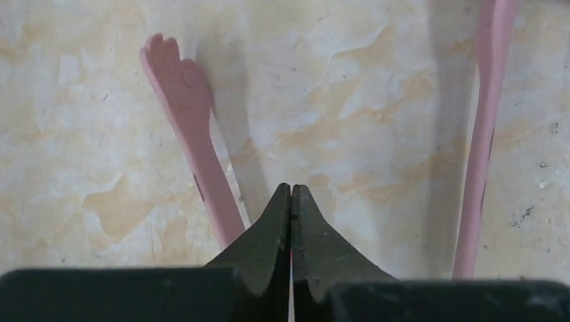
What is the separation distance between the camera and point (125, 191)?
221 millimetres

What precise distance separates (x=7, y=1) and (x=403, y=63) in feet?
0.73

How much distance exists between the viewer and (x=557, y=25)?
0.16 meters

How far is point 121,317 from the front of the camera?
0.108ft

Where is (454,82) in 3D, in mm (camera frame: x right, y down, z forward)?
(71, -33, 174)

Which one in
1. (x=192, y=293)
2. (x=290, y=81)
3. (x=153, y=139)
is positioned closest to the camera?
(x=192, y=293)

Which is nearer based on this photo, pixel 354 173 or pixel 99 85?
pixel 354 173

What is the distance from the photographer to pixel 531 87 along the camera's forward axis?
166 mm

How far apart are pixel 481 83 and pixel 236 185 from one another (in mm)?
116

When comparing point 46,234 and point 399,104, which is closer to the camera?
point 399,104

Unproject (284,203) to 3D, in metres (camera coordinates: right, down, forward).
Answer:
(0.000, 0.012, 0.125)

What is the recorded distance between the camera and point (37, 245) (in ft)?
0.79

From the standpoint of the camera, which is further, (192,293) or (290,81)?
(290,81)

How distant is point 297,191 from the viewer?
14.2cm

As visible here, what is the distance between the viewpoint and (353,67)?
0.19 meters

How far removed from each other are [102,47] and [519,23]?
0.20 metres

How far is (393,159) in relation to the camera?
18.3cm

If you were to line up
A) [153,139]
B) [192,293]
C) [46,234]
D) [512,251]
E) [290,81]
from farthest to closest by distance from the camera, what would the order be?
[46,234] > [153,139] > [290,81] > [512,251] > [192,293]

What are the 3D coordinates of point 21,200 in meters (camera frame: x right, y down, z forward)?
(-0.148, 0.022, 0.241)

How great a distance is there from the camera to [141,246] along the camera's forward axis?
22.0 centimetres

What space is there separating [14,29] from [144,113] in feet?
0.32

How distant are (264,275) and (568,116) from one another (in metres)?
0.15
